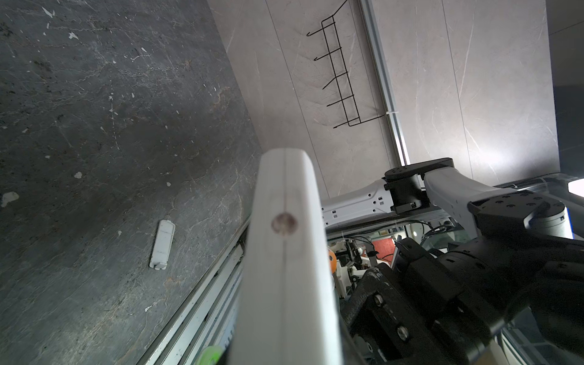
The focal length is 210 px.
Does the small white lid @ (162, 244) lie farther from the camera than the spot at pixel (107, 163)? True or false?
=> true
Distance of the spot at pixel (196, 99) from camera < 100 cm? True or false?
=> true
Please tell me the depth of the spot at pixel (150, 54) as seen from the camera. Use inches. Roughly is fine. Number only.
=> 14
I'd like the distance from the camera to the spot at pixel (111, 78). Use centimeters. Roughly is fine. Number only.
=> 28
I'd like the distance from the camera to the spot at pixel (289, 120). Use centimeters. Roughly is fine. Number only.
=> 78
